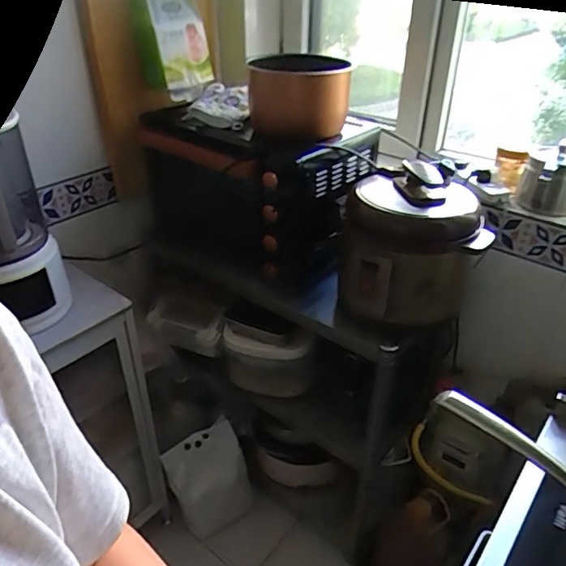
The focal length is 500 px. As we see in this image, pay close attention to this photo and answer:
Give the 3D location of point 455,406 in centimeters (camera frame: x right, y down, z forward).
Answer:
(21.4, 15.4, 62.4)

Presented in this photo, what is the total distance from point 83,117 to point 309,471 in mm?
1105

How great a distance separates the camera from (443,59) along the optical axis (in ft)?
3.925

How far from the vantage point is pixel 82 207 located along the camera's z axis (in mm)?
1273

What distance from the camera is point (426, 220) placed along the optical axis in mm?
913

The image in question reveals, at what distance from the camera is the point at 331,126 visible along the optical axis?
1.120 meters

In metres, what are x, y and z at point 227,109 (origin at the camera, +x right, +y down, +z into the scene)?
(-0.130, -0.406, 1.178)

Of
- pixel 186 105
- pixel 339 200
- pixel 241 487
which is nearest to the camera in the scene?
pixel 339 200

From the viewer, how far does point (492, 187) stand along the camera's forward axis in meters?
1.115

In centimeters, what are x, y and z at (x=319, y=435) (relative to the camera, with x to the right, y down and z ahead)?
(9.2, 39.1, 128.6)

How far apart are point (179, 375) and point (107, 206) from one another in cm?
49.9

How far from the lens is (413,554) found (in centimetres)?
128.8

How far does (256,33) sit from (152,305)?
85.2cm

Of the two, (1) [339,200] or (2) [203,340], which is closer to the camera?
(1) [339,200]

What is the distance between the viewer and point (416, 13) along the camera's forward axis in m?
1.232

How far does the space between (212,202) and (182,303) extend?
371mm

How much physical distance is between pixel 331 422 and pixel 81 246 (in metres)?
0.857

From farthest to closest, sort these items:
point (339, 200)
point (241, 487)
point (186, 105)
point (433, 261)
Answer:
1. point (241, 487)
2. point (186, 105)
3. point (339, 200)
4. point (433, 261)

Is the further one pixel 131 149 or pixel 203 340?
pixel 203 340

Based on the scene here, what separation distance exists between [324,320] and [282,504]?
2.377ft

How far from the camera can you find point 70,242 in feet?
4.711

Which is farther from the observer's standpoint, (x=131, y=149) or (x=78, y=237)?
(x=78, y=237)

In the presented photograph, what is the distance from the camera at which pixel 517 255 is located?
1120 millimetres
